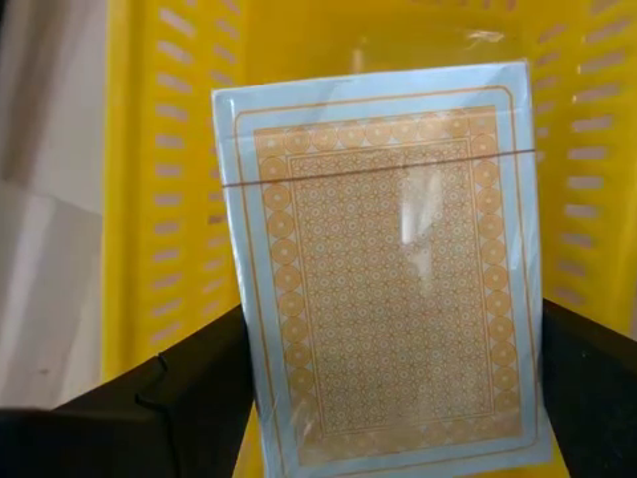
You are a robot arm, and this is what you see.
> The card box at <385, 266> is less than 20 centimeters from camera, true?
yes
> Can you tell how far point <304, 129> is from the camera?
8.4 centimeters
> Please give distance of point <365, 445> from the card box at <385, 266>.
3.9 centimeters
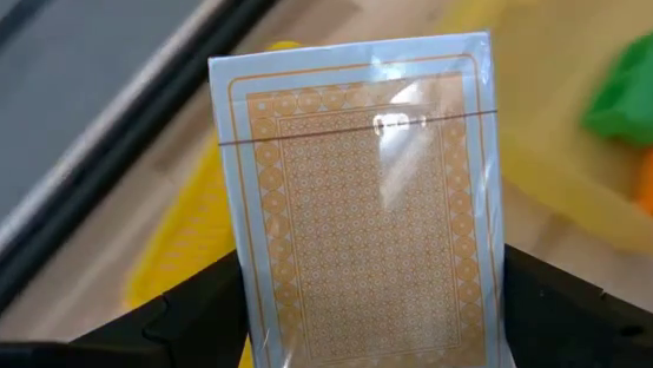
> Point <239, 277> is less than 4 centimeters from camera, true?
no
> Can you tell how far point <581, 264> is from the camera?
22.4 centimeters
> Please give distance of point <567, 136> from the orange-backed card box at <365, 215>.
21.2 centimeters
